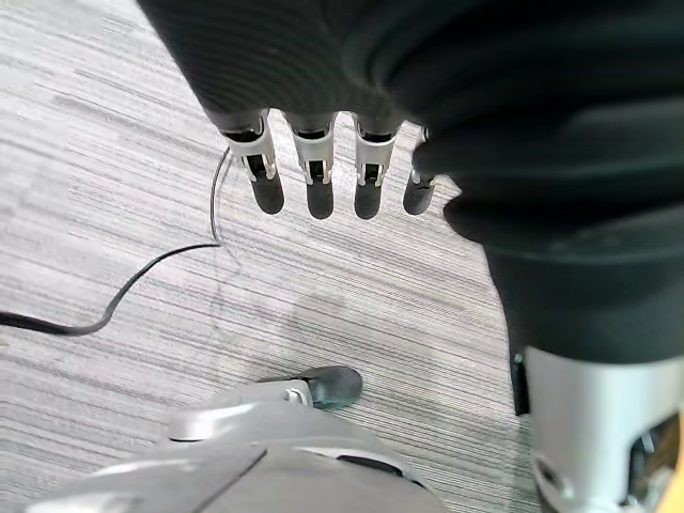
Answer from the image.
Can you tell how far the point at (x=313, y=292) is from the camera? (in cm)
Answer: 57.6
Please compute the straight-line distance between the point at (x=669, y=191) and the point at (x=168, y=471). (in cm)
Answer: 14.6
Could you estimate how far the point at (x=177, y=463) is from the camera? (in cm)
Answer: 12.6
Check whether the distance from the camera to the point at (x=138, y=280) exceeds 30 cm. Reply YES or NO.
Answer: YES
